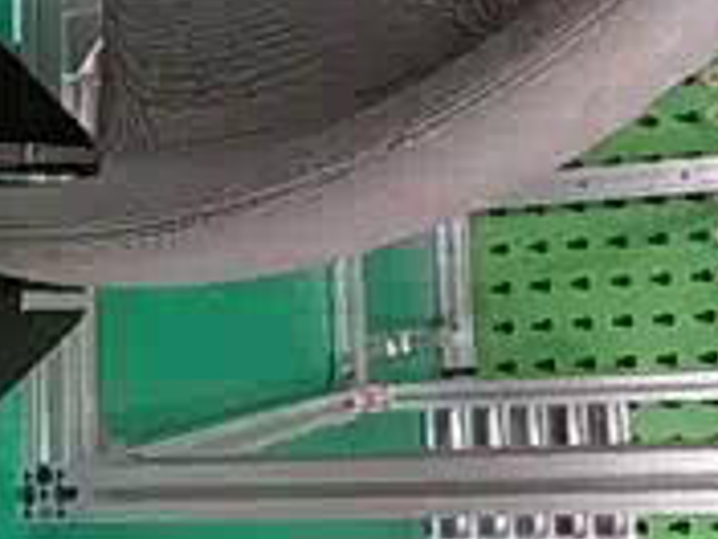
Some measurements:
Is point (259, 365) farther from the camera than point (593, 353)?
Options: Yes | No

No

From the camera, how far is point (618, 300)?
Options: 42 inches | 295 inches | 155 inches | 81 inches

42 inches

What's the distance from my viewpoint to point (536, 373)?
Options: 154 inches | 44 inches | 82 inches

44 inches

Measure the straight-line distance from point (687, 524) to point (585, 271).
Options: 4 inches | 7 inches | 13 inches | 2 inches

13 inches

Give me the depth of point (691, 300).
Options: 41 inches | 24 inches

41 inches

